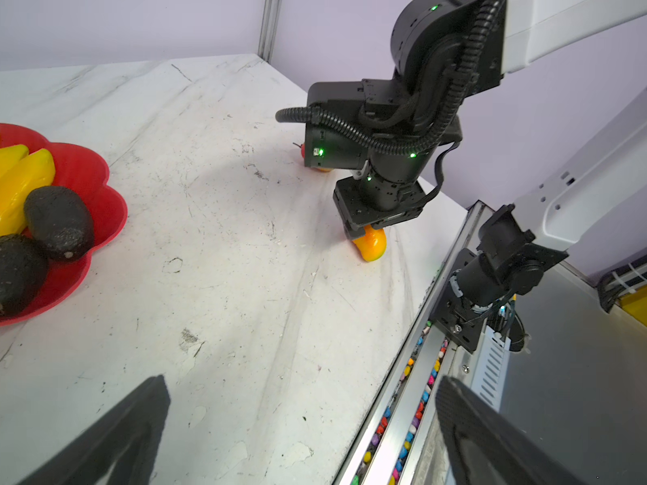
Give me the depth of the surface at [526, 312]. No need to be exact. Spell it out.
Fifty centimetres
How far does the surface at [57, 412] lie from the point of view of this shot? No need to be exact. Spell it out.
Twenty-one centimetres
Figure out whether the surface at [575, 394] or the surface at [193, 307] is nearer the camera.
The surface at [193, 307]
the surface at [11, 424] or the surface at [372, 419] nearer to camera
The surface at [11, 424]
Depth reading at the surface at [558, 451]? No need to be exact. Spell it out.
Thirty-six centimetres
